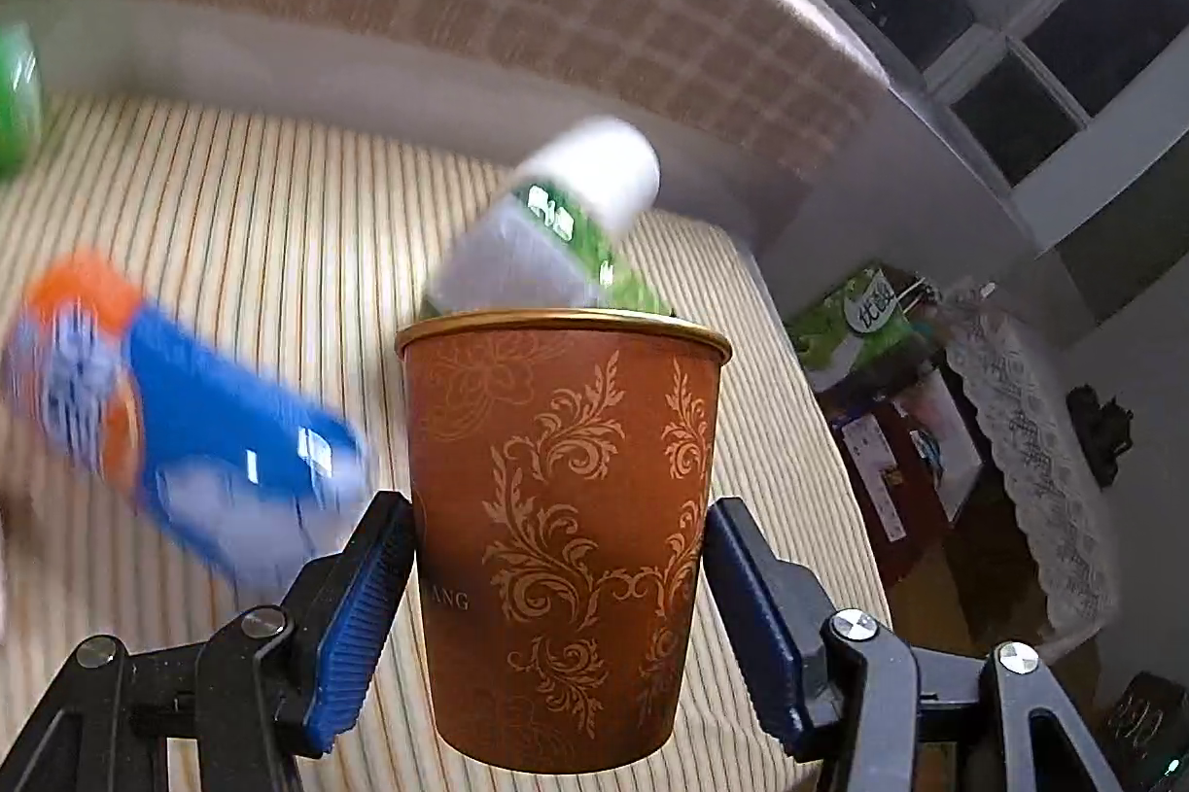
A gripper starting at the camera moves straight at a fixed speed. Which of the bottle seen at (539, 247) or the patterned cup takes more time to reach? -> the bottle
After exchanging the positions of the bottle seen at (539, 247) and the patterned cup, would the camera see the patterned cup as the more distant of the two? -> yes
